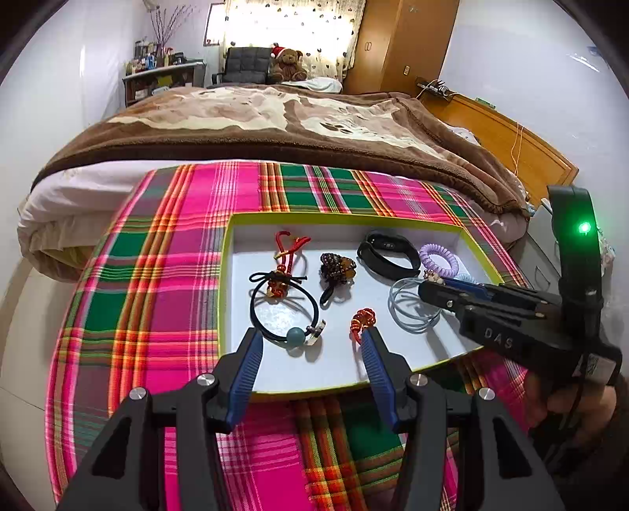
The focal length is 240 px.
Q1. Can you tell how far the surface at [403, 166] is from the camera? Give it in centimetres.
A1. 50.2 centimeters

Q2. What's the z-distance of the surface at [438, 124] from the camera? Give it in centimetres.
A2. 102.6 centimeters

Q3. I'm trying to figure out how much farther back the surface at [296, 263] is than the surface at [282, 378]. Any idea? Give it in centimetres.
A3. 6.8 centimeters

Q4. At what distance from the camera does the surface at [112, 311] appear? Give it in centimetres.
A4. 14.4 centimeters

Q5. What's the distance to the surface at [137, 122] from the camera position? Give it in centimetres.
A5. 46.9 centimeters

Q6. Tell me how far it is between the surface at [438, 124] and the surface at [296, 263]. Give it in centimetres.
A6. 135.2 centimeters

Q7. Measure how far the surface at [112, 311] and the surface at [363, 382] are from each other. Give it in centimetres.
A7. 19.2 centimeters

Q8. What is the distance between the camera and the surface at [363, 382]? Give it in centimetres.
A8. 12.2 centimeters

